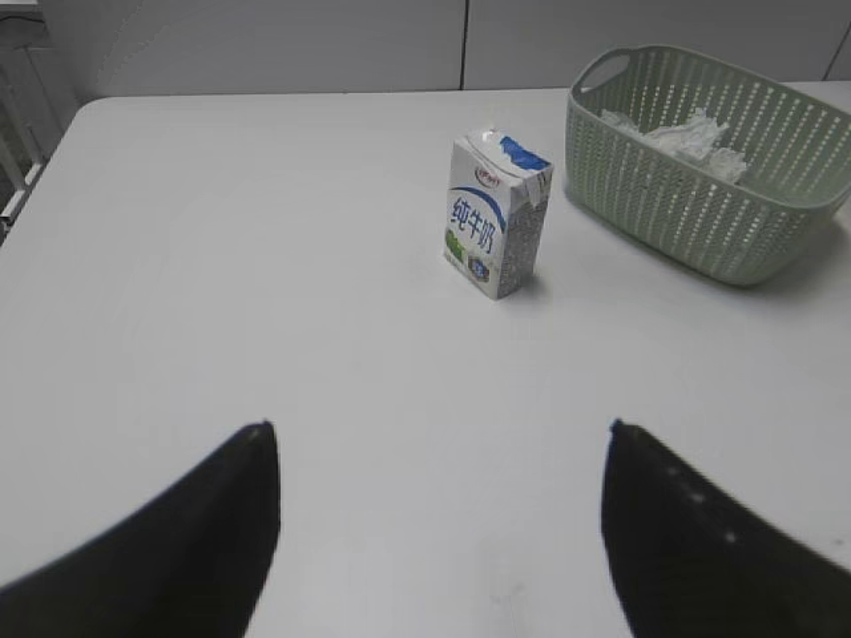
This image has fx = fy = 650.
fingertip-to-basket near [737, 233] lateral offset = 21.0 cm to the right
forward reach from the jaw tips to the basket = 34.6 cm
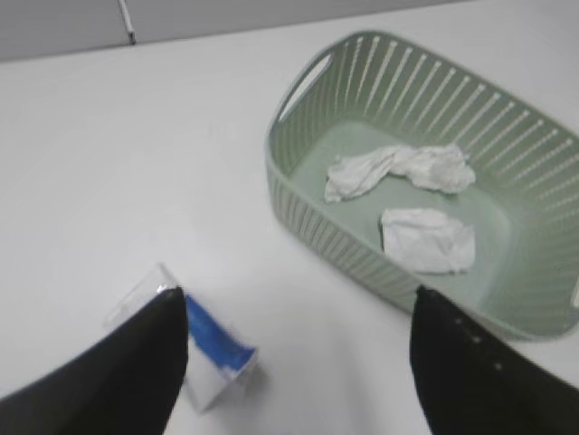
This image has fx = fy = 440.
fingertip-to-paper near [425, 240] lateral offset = 9.8 cm to the right
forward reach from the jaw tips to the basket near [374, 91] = 24.0 cm
